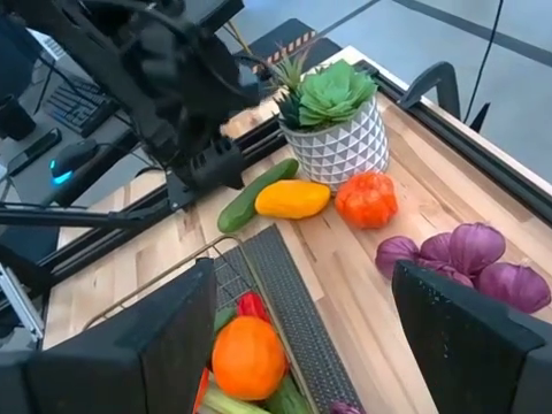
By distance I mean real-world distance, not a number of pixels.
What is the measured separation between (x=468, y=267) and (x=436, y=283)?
30.7 centimetres

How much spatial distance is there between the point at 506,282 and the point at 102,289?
0.61m

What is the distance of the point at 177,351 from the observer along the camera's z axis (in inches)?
2.88

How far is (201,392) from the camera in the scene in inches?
13.67

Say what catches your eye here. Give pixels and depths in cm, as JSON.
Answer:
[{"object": "orange-red fruit", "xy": [367, 198], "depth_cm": 45.9}, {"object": "white pot", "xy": [340, 150], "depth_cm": 47.4}]

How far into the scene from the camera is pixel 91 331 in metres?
0.06

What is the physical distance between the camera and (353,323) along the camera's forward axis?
43.0 centimetres

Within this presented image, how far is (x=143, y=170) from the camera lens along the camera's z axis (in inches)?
32.94

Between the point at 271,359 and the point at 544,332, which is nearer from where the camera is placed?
the point at 544,332

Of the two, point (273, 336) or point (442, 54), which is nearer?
point (273, 336)

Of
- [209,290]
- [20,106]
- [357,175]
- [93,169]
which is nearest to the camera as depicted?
[209,290]

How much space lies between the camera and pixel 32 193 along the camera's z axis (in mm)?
861

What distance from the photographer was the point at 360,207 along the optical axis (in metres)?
0.46

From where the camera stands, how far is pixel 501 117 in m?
1.60

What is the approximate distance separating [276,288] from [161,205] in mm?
305

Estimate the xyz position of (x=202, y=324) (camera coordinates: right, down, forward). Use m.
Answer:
(-0.017, 0.028, 0.089)

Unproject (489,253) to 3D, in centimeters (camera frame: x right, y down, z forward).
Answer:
(19.6, 4.3, 34.3)

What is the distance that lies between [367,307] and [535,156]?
1.35 metres
